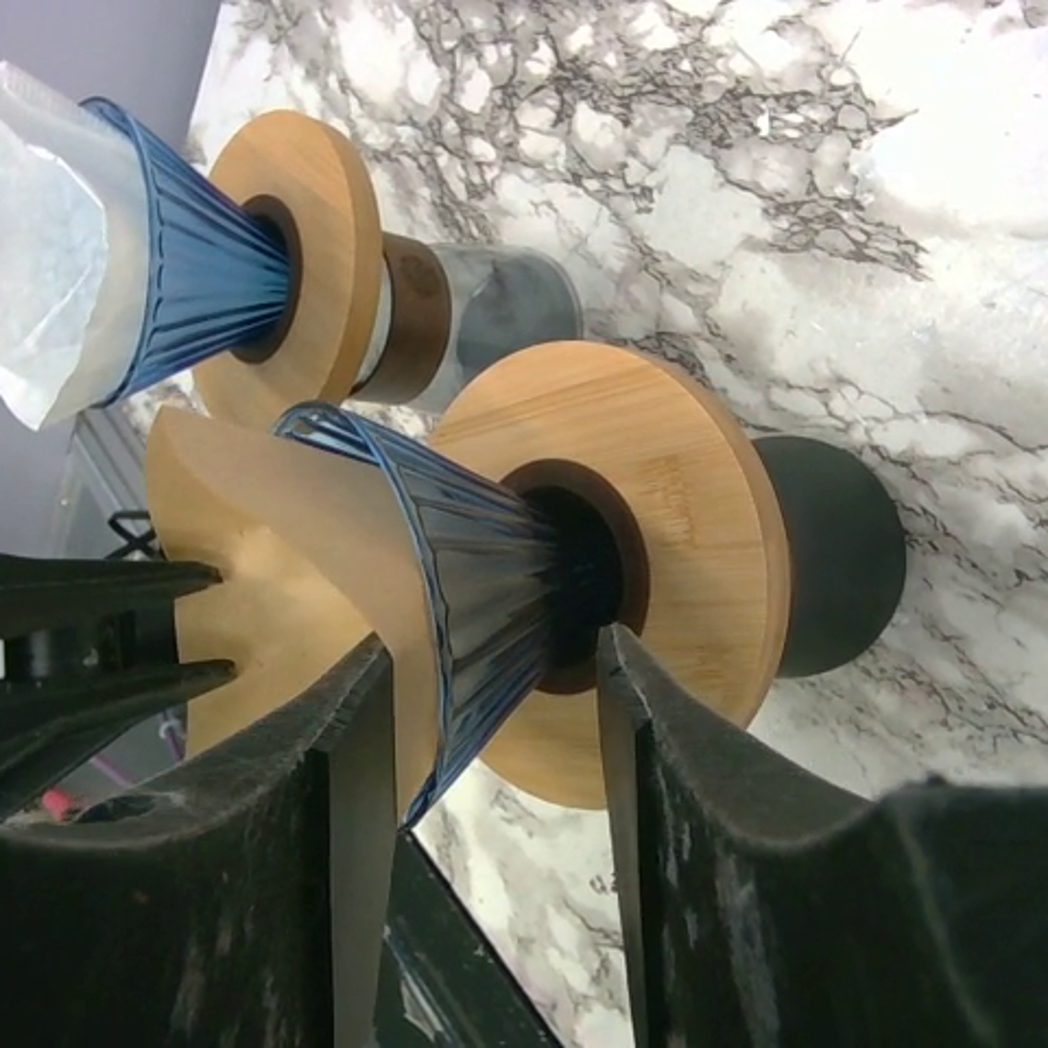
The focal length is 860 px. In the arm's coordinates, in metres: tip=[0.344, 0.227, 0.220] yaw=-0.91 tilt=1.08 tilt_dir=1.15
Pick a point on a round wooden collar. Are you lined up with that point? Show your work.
Round wooden collar: at (610, 409)
Going straight down, the gripper lands at: (692, 617)
Offset right in the picture ≈ -0.021 m
Offset up in the picture ≈ 0.049 m
Picture right, in the arm's axes = (cos(yaw), sin(yaw)) = (cos(-0.91), sin(-0.91)) = (0.614, -0.790)
Picture up, in the arm's axes = (-sin(yaw), cos(yaw)) = (0.790, 0.614)
Move = offset right * picture right + offset up * picture up = -0.021 * (0.614, -0.790) + 0.049 * (0.790, 0.614) = (0.026, 0.047) m
Goal = tip + move = (0.344, 0.227) + (0.026, 0.047) = (0.370, 0.274) m
Distance to move = sqrt(0.026^2 + 0.047^2) = 0.054 m
Lined up (within 0.02 m)? 0.054 >= 0.02, so no
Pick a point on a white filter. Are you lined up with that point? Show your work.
White filter: at (57, 195)
Going straight down, the gripper lands at: (692, 617)
Offset right in the picture ≈ -0.152 m
Offset up in the picture ≈ 0.117 m
Picture right, in the arm's axes = (cos(yaw), sin(yaw)) = (cos(-0.91), sin(-0.91)) = (0.614, -0.790)
Picture up, in the arm's axes = (-sin(yaw), cos(yaw)) = (0.790, 0.614)
Move = offset right * picture right + offset up * picture up = -0.152 * (0.614, -0.790) + 0.117 * (0.790, 0.614) = (-0.001, 0.192) m
Goal = tip + move = (0.344, 0.227) + (-0.001, 0.192) = (0.343, 0.419) m
Distance to move = sqrt((-0.001)^2 + 0.192^2) = 0.192 m
Lined up (within 0.02 m)? 0.192 >= 0.02, so no
